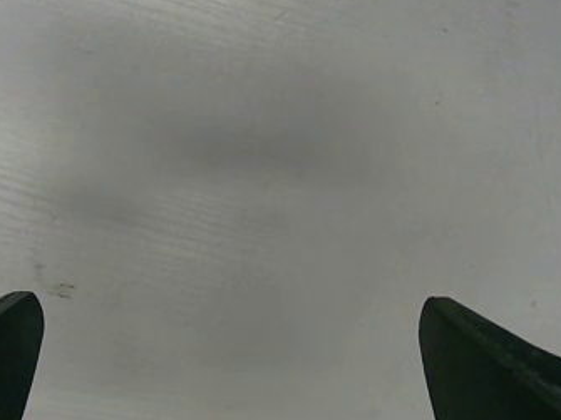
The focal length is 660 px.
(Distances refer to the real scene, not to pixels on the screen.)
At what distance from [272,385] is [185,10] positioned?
6.16 inches

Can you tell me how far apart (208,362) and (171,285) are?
3.8cm

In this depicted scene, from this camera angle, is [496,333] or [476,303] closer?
[496,333]

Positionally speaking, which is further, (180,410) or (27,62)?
(180,410)

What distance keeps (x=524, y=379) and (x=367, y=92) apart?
16.8 centimetres

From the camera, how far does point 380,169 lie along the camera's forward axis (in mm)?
260

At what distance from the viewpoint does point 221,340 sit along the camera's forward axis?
26.8 centimetres

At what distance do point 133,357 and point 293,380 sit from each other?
7.0cm

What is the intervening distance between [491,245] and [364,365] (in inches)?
2.98

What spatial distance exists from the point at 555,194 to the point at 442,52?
0.265 ft

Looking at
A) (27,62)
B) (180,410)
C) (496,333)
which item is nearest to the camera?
(496,333)

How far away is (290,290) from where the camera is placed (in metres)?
0.269

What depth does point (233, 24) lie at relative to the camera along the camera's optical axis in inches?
9.12

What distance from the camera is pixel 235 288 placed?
0.861 ft

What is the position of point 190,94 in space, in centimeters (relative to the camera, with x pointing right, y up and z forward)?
(-3.2, 4.1, 23.5)

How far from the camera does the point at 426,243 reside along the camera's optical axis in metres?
0.275

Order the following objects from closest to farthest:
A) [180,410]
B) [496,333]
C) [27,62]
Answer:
1. [496,333]
2. [27,62]
3. [180,410]

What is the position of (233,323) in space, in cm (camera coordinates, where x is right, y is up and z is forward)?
(-1.9, -4.6, 26.7)

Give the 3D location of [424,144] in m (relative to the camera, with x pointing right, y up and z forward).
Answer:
(0.056, 0.025, 0.261)

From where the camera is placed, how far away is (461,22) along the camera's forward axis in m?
0.248

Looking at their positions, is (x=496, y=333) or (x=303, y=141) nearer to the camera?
(x=496, y=333)

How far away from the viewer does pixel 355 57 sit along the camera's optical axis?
0.244 meters

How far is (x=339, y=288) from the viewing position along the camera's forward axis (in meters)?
0.274
